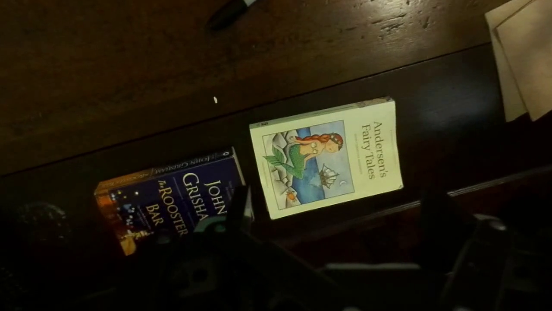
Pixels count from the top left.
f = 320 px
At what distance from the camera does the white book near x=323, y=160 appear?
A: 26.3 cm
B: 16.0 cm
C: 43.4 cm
C
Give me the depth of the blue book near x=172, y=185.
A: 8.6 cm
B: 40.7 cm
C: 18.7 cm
B
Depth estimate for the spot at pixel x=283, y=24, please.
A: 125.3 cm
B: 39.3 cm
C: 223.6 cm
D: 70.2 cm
B
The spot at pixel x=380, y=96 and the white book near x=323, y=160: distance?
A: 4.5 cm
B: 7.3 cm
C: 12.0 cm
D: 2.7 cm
C
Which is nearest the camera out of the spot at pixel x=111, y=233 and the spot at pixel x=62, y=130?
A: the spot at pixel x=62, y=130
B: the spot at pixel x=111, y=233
A
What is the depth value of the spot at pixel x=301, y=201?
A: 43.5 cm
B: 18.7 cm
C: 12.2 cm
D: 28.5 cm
A
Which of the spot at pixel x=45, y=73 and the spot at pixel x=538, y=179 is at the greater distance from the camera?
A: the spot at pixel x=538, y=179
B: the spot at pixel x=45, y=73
A
